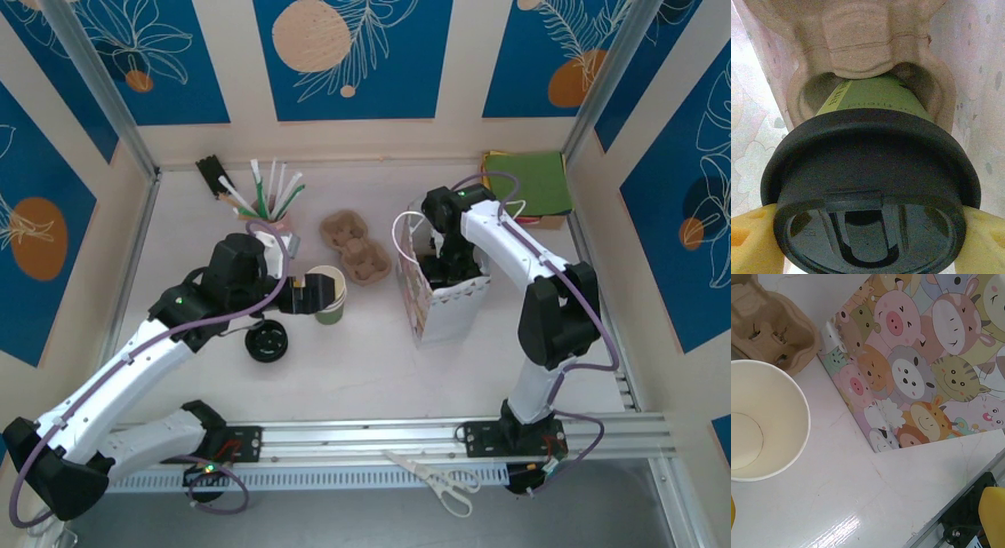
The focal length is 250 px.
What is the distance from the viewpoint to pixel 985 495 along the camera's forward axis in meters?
0.09

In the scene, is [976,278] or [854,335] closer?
[976,278]

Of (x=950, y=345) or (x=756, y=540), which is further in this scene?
(x=756, y=540)

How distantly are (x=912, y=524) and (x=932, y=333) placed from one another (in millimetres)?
313

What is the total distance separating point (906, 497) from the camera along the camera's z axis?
414 mm

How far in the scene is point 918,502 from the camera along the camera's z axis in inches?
16.85

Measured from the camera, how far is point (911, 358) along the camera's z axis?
257 mm

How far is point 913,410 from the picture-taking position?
292mm

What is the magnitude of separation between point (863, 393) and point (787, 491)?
16.3 centimetres

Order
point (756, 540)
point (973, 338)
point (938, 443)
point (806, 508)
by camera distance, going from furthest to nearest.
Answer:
point (938, 443)
point (806, 508)
point (756, 540)
point (973, 338)

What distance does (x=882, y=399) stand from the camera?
0.32 meters

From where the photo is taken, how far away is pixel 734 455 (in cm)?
24.8

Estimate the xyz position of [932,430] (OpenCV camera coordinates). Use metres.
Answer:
(0.074, 0.023, 0.290)

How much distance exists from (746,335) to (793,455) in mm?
204

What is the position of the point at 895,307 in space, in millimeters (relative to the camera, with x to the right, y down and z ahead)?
(27, -103, 245)

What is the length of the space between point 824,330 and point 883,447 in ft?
0.62

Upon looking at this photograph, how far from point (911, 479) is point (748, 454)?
0.28 metres

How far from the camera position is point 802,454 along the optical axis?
0.33 metres

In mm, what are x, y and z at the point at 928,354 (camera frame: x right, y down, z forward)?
(58, -54, 242)

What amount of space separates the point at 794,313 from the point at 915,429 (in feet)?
0.72

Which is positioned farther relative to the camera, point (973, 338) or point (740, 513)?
point (740, 513)

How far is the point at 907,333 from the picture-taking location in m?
0.25

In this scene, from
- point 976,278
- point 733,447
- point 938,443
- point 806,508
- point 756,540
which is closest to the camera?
point 976,278
